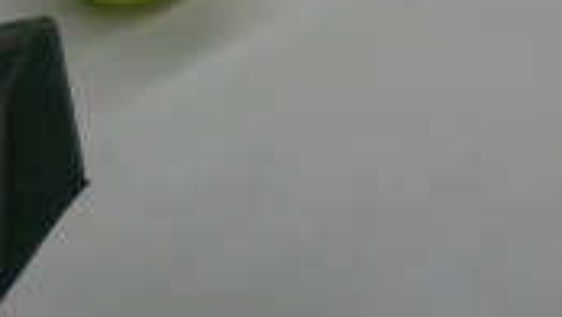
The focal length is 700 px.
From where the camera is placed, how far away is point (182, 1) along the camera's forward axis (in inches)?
9.74

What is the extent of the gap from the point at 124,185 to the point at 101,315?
37 millimetres

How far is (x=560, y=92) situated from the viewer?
215 millimetres

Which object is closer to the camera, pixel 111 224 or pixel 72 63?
pixel 111 224

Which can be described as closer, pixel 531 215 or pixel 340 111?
pixel 531 215

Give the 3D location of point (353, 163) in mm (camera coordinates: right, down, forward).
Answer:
(21, 1, 203)

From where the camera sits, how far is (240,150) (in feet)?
0.683

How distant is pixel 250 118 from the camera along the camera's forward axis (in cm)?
21.6

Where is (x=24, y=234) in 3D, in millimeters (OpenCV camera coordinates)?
(-28, 8, 84)

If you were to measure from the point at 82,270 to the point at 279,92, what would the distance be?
7.6 centimetres

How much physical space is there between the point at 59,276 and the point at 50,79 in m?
0.112

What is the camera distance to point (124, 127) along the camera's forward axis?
0.216 meters

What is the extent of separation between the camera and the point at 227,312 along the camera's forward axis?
7.09 inches

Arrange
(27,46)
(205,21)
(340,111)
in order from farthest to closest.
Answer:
(205,21) > (340,111) > (27,46)

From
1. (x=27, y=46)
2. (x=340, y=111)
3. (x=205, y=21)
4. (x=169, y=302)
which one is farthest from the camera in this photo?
(x=205, y=21)

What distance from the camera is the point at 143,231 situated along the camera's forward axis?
0.195 metres

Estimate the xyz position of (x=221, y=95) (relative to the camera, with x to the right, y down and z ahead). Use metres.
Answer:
(-0.018, -0.020, 0.221)

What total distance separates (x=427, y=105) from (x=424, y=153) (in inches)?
0.75

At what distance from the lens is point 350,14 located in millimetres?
240

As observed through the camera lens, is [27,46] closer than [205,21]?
Yes

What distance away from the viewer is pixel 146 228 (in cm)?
19.5

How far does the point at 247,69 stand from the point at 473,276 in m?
0.097

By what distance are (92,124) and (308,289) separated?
0.084m
